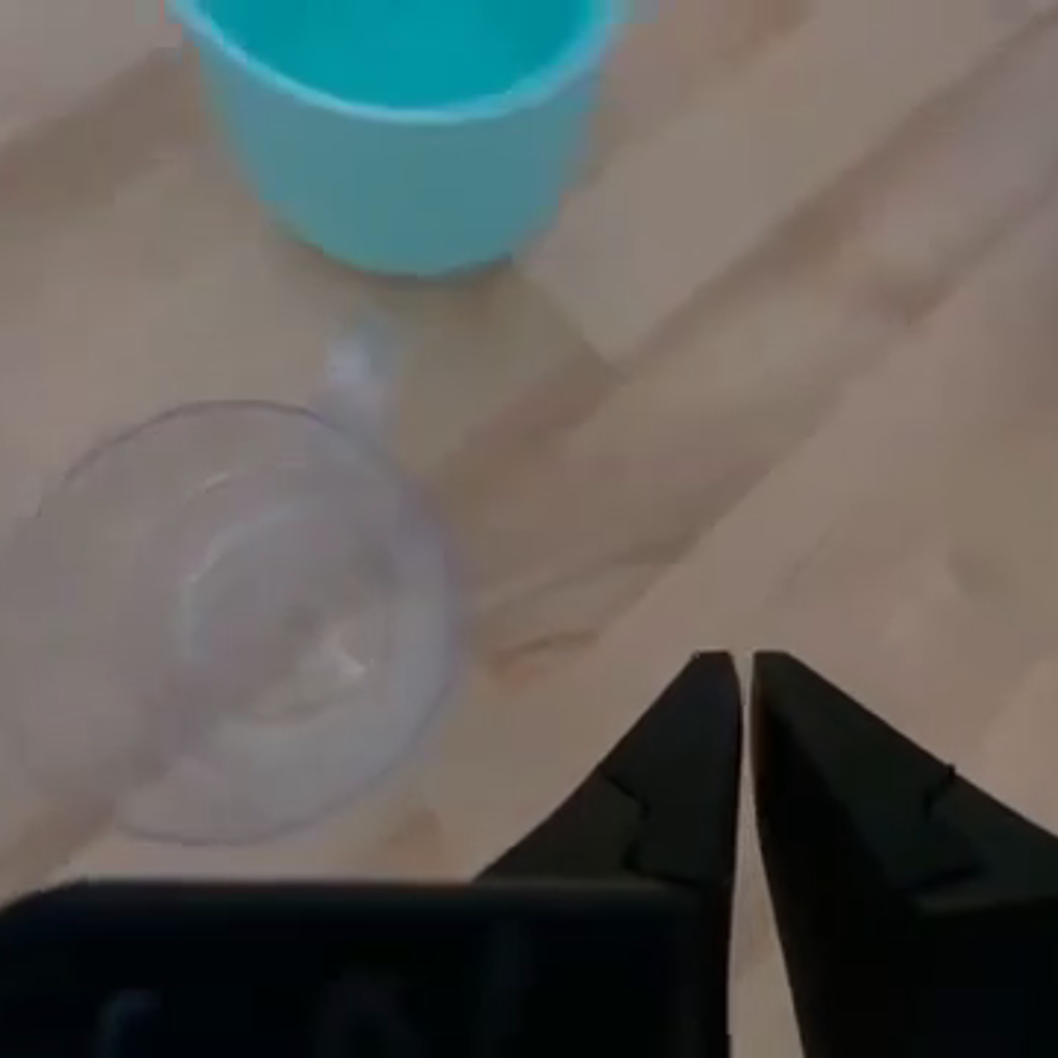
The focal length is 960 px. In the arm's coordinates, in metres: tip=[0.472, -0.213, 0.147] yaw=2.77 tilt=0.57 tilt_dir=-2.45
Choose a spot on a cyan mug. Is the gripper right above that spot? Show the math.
Cyan mug: pixel (401, 77)
Going straight down, the gripper lands at: (534, 692)
Gap right in the image ≈ -0.039 m
Gap up in the image ≈ 0.163 m
Image right, in the arm's axes = (cos(yaw), sin(yaw)) = (cos(2.77), sin(2.77)) = (-0.932, 0.363)
Image up, in the arm's axes = (-sin(yaw), cos(yaw)) = (-0.363, -0.932)
Move = gap right × image right + gap up × image up = -0.039 × (-0.932, 0.363) + 0.163 × (-0.363, -0.932) = (-0.023, -0.166) m
Target = tip + move = (0.472, -0.213) + (-0.023, -0.166) = (0.449, -0.379) m
Length of the move = √((-0.023)² + (-0.166)²) = 0.168 m
Lined up (within 0.02 m)? 0.168 ≥ 0.02, so no
